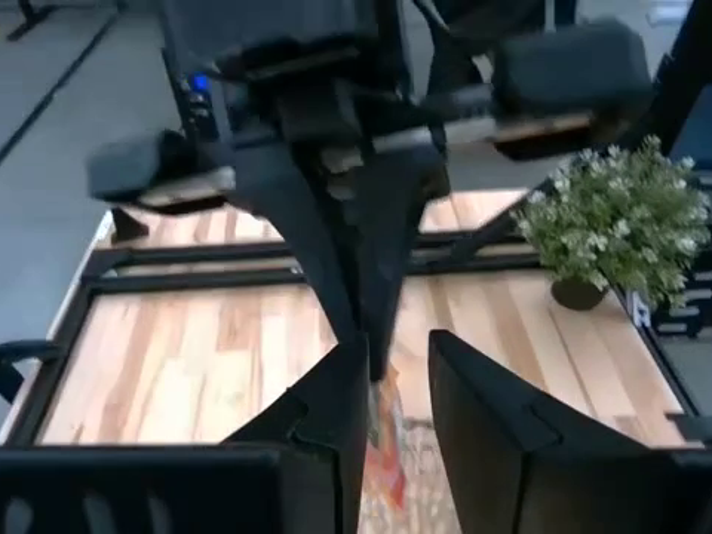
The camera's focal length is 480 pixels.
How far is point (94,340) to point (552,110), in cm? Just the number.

65.2

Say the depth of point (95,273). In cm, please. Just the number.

69.4

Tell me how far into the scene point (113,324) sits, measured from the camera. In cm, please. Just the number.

65.1

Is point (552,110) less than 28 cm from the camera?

Yes.

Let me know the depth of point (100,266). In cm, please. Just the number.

70.5

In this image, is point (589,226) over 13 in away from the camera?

Yes.

